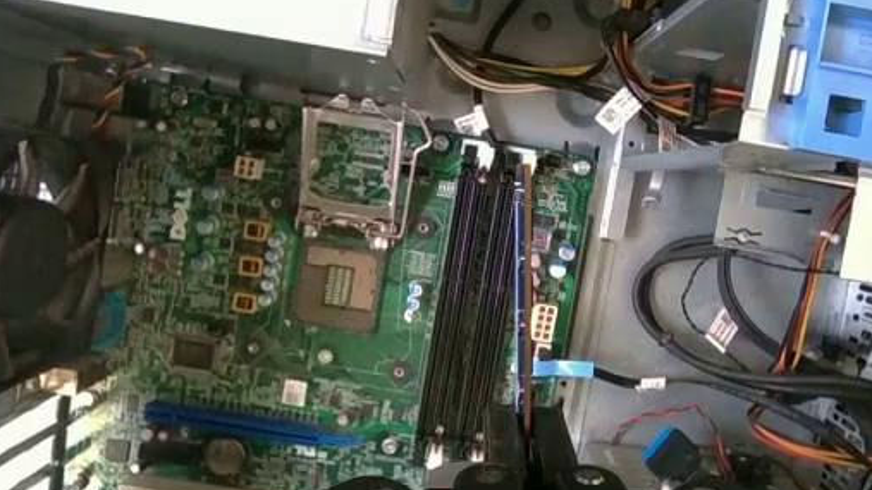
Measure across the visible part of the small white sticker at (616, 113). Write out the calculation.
Real size ≈ 2.0 cm
Endpoints: (603, 126), (634, 96)
Apparent size = √((634 - 603)² + (126 - 96)²) = 43 px
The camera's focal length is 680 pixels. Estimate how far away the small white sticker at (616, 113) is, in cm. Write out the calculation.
Depth = focal length · real size / apparent size = 680 · 2.0 / 43 = 31.6 cm
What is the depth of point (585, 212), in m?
0.347
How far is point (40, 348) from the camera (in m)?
0.262
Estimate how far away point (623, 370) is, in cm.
36.8
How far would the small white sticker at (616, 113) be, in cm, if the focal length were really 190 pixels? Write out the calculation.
Depth = focal length · real size / apparent size = 190 · 2.0 / 43 = 8.8 cm
